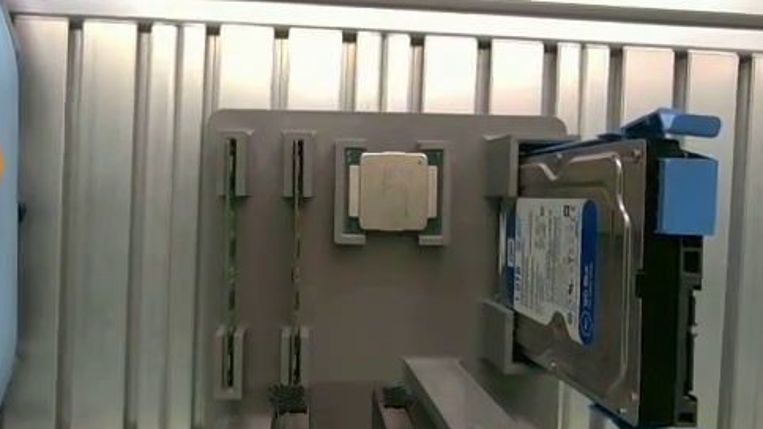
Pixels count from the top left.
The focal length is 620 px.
the square silver processor seen at (x=391, y=186) aperture needed	4.8 centimeters
the square silver processor seen at (x=391, y=186) observed depth	34.4 centimeters
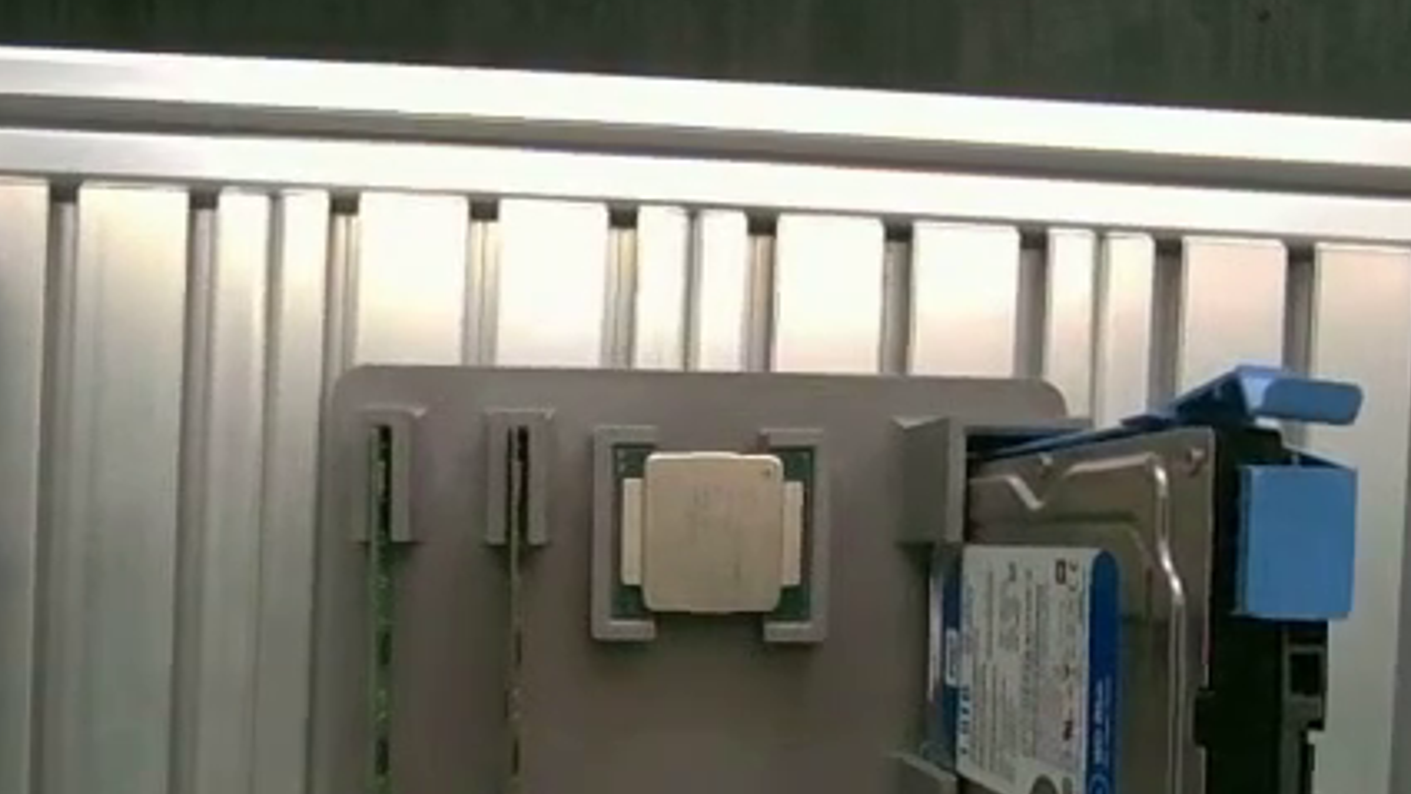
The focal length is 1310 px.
the square silver processor seen at (x=708, y=516) observed depth	35.5 centimeters
